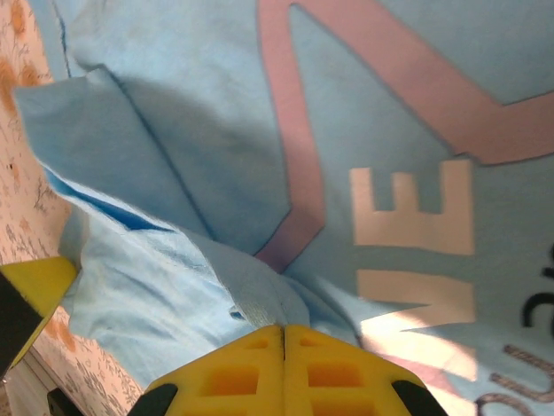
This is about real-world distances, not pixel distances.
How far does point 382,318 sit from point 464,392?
0.028 meters

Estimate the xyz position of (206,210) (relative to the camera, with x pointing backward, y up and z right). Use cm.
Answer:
(-14.3, -0.1, -2.9)

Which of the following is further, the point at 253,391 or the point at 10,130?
the point at 10,130

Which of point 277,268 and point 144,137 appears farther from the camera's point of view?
point 144,137

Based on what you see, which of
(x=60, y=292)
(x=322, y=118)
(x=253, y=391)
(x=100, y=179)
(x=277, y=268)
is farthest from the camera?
(x=60, y=292)

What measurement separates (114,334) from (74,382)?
0.158 m

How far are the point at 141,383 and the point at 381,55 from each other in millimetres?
222

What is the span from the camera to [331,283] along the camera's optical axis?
0.113 metres

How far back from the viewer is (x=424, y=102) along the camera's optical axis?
83 mm

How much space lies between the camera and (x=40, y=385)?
1.269 feet

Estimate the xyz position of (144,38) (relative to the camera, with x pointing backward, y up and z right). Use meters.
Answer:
(-0.142, 0.070, -0.055)

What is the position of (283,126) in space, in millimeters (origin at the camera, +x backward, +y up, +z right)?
(-111, 26, 2)

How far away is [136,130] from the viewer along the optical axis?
0.154 meters

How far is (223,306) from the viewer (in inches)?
5.55

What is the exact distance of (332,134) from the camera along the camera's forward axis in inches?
3.98

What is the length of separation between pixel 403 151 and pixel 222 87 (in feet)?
0.221

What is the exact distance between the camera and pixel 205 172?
0.138 meters

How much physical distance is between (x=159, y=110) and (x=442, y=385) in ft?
0.467

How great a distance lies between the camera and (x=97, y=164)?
0.151 m

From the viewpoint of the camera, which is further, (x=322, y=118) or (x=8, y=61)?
(x=8, y=61)

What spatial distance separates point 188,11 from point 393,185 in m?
0.095

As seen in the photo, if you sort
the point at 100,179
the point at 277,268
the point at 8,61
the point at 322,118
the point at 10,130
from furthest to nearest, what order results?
the point at 10,130 → the point at 8,61 → the point at 100,179 → the point at 277,268 → the point at 322,118

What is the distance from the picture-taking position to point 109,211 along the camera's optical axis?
0.153 m
